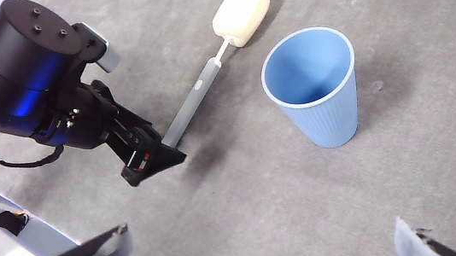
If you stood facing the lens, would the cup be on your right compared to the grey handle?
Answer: No
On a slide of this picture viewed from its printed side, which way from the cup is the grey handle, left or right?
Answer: Left
